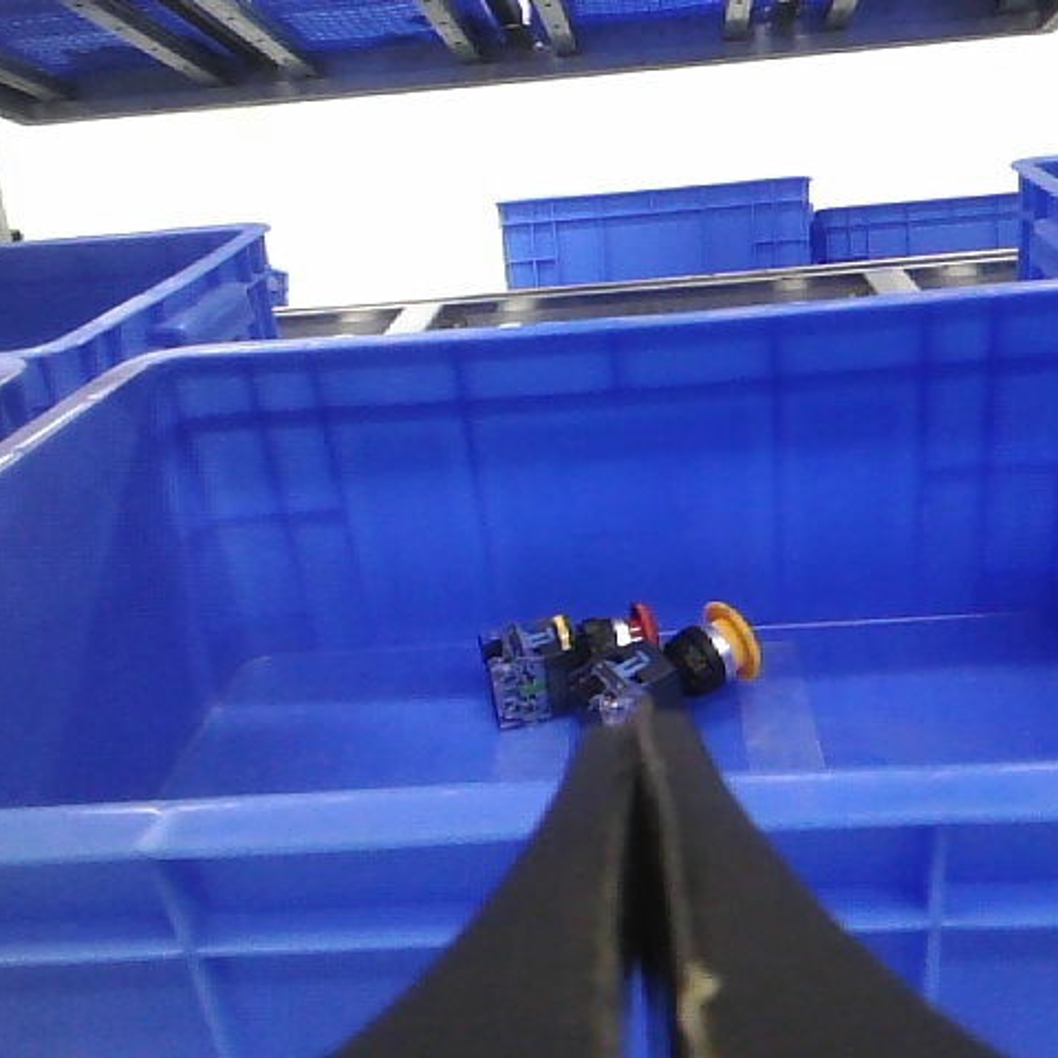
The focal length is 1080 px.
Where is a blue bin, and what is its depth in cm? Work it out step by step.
Location: (748, 225)
Endpoints: (506, 246), (809, 220)
Span in pixels = √((809 - 506)² + (246 - 220)²) = 304 px
Actual span ≈ 42.6 cm
Distance from the camera = focal length × actual span / span in pixels = 1080 × 42.6 / 304 = 151.3 cm
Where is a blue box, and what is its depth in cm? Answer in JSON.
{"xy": [984, 221], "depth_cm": 185.7}
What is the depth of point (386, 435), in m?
0.495
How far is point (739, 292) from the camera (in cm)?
115.7
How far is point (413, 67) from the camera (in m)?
2.076
